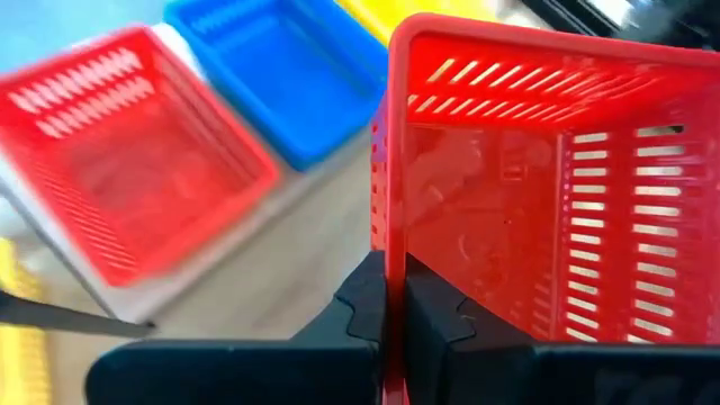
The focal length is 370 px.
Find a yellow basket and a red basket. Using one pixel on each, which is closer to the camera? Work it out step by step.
Yellow basket: at (24, 343), depth ≈ 23.7 cm
Red basket: at (143, 167), depth ≈ 27.8 cm
Compare the depths: 23.7 < 27.8
Closer: yellow basket
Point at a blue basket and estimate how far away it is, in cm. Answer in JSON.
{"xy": [294, 61], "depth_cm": 34.4}
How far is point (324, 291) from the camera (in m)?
0.32
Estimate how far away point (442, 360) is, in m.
0.06
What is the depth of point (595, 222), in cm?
17.1
